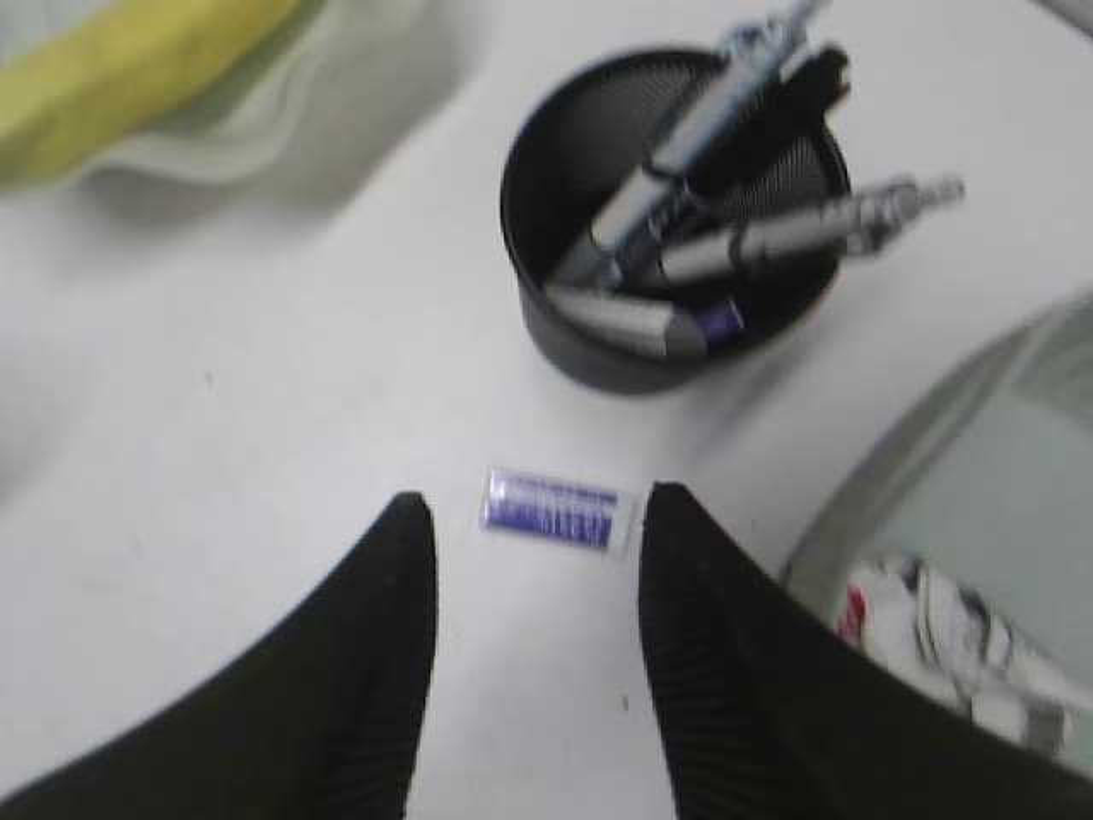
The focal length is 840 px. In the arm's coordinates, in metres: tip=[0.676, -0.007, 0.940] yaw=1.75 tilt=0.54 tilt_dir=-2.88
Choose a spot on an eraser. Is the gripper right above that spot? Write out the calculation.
Eraser: pixel (557, 508)
Spot straight below the gripper: (557, 509)
Offset right in the picture ≈ 0.000 m
Offset up in the picture ≈ 0.001 m
Picture right, in the arm's axes = (cos(yaw), sin(yaw)) = (cos(1.75), sin(1.75)) = (-0.178, 0.984)
Picture up, in the arm's axes = (-sin(yaw), cos(yaw)) = (-0.984, -0.178)
Move = offset right * picture right + offset up * picture up = 0.000 * (-0.178, 0.984) + 0.001 * (-0.984, -0.178) = (-0.001, 0.000) m
New position = tip + move = (0.676, -0.007) + (-0.001, 0.000) = (0.675, -0.007) m
Distance to move = sqrt((-0.001)^2 + 0.000^2) = 0.001 m
Lined up (within 0.02 m)? 0.001 < 0.02, so yes
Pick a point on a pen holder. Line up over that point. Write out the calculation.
Pen holder: pixel (677, 222)
Spot straight below the gripper: (557, 509)
Offset right in the picture ≈ 0.033 m
Offset up in the picture ≈ 0.077 m
Picture right, in the arm's axes = (cos(yaw), sin(yaw)) = (cos(1.75), sin(1.75)) = (-0.178, 0.984)
Picture up, in the arm's axes = (-sin(yaw), cos(yaw)) = (-0.984, -0.178)
Move = offset right * picture right + offset up * picture up = 0.033 * (-0.178, 0.984) + 0.077 * (-0.984, -0.178) = (-0.082, 0.019) m
New position = tip + move = (0.676, -0.007) + (-0.082, 0.019) = (0.594, 0.012) m
Distance to move = sqrt((-0.082)^2 + 0.019^2) = 0.084 m
Lined up already (within 0.02 m)? 0.084 >= 0.02, so no
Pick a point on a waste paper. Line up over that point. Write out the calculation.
Waste paper: pixel (933, 641)
Spot straight below the gripper: (557, 509)
Offset right in the picture ≈ 0.109 m
Offset up in the picture ≈ -0.037 m
Picture right, in the arm's axes = (cos(yaw), sin(yaw)) = (cos(1.75), sin(1.75)) = (-0.178, 0.984)
Picture up, in the arm's axes = (-sin(yaw), cos(yaw)) = (-0.984, -0.178)
Move = offset right * picture right + offset up * picture up = 0.109 * (-0.178, 0.984) + (-0.037) * (-0.984, -0.178) = (0.017, 0.114) m
New position = tip + move = (0.676, -0.007) + (0.017, 0.114) = (0.693, 0.107) m
Distance to move = sqrt(0.017^2 + 0.114^2) = 0.115 m
Lined up already (within 0.02 m)? 0.115 >= 0.02, so no
